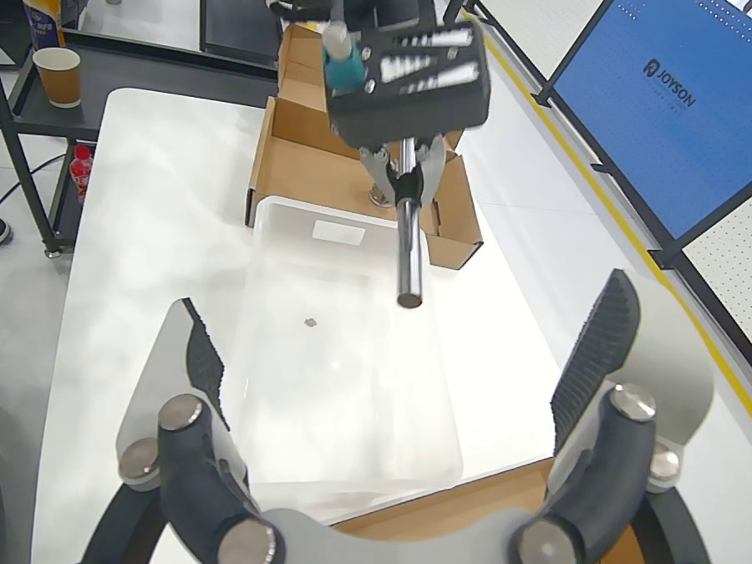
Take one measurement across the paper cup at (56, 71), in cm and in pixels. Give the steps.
True span ≈ 10.3 cm
Endpoints: (56, 48), (56, 106)
Span in pixels = 106 − 48 = 58 px
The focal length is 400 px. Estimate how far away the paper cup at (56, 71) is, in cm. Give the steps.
Distance = focal length × true span ÷ span in pixels = 400 × 10.3 ÷ 58 = 71.0 cm
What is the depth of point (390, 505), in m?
0.35
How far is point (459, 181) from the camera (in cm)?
62.3
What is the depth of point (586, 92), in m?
2.27
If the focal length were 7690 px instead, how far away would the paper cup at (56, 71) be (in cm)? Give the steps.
Distance = focal length × true span ÷ span in pixels = 7690 × 10.3 ÷ 58 = 1365.6 cm
